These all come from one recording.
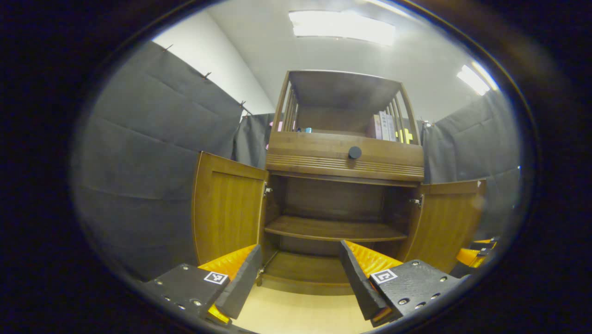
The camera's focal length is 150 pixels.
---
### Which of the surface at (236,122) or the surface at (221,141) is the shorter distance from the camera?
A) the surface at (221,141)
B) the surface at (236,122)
A)

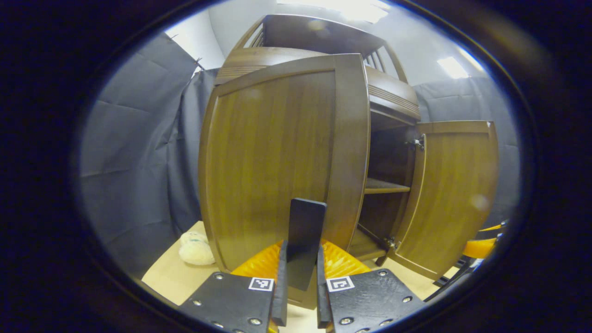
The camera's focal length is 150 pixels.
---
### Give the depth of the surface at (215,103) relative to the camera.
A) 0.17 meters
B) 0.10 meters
A)

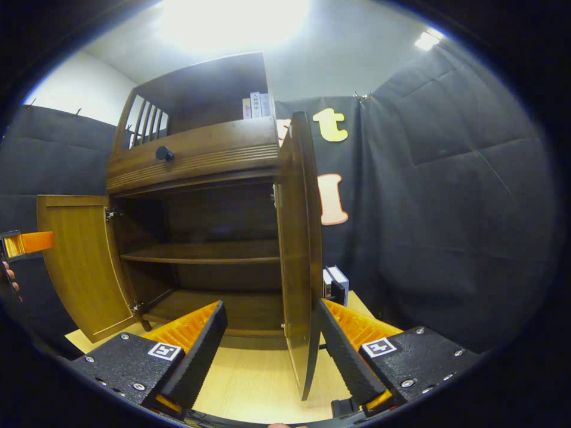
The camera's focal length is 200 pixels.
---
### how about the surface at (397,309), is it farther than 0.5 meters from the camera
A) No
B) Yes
B)

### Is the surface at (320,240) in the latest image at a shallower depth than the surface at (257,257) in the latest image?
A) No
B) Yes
B)

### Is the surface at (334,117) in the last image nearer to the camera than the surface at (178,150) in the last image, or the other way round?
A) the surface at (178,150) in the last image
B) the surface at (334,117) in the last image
A)

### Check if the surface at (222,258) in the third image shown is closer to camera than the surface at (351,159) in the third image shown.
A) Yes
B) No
A)

